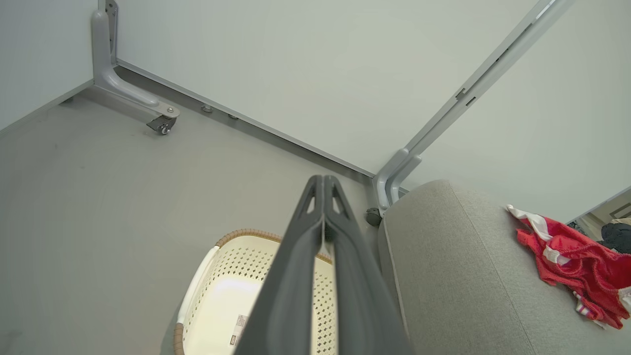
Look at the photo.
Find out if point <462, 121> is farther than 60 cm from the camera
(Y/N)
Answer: Y
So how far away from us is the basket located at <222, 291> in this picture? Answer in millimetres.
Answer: 487
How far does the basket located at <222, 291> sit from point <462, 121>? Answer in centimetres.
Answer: 85.2
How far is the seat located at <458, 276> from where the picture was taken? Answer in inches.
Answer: 17.9
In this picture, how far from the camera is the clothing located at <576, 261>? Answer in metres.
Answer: 0.423
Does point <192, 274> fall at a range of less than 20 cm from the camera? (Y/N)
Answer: N
